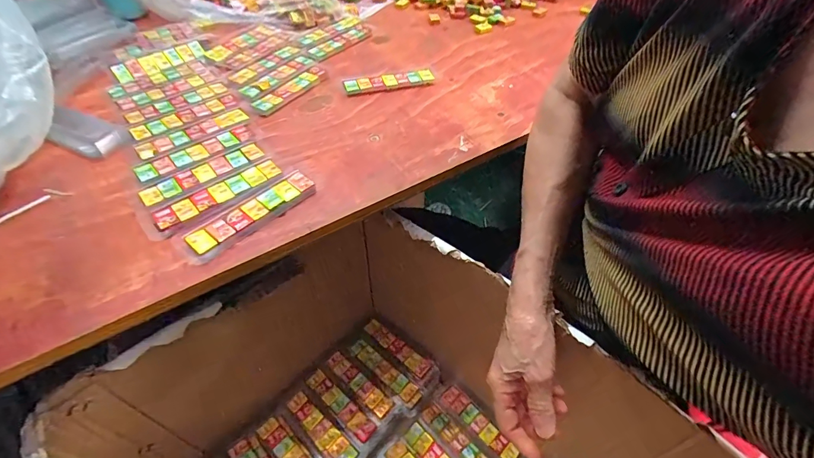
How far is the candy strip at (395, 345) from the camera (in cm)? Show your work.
Opposite edges: (365, 325), (428, 373)
Physical size ≈ 12.1 cm
Size in the image = √((428 − 365)² + (373 − 325)²) = 79 px
Focal length ≈ 400 px
Depth = focal length × physical size ÷ size in the image = 400 × 12.1 ÷ 79 = 61.3 cm
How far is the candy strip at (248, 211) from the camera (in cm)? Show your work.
Opposite edges: (185, 253), (312, 180)
Physical size ≈ 13.3 cm
Size in the image = √((312 − 185)² + (253 − 180)²) = 146 px
Depth = focal length × physical size ÷ size in the image = 400 × 13.3 ÷ 146 = 36.4 cm
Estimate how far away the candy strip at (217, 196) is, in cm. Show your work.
Opposite edges: (152, 225), (277, 166)
Physical size ≈ 13.0 cm
Size in the image = √((277 − 152)² + (225 − 166)²) = 138 px
Depth = focal length × physical size ÷ size in the image = 400 × 13.0 ÷ 138 = 37.7 cm
